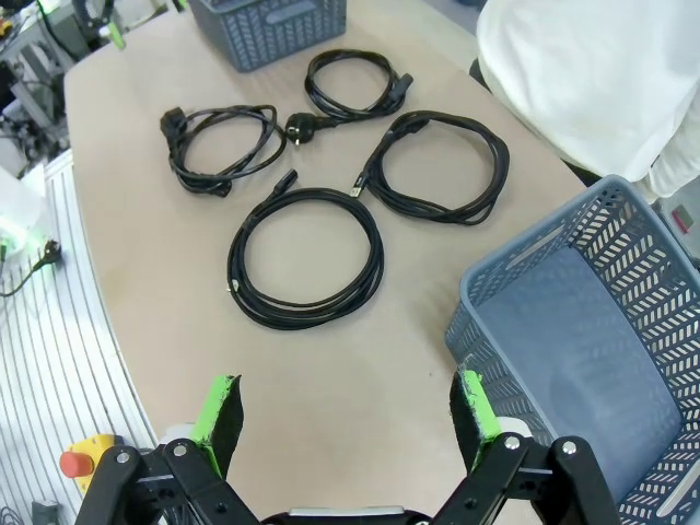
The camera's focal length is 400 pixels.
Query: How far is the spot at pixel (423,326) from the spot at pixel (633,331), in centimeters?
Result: Estimated: 25.3 cm.
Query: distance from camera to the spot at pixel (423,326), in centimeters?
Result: The camera is 39.3 cm from the spot at pixel (423,326).
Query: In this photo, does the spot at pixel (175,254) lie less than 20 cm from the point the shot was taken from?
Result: No.
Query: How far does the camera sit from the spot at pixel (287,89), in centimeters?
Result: It's about 54.1 cm away.
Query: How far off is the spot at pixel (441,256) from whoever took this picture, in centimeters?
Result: 42.2 cm, roughly.
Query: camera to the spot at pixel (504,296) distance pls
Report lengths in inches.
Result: Maybe 15.7 in.
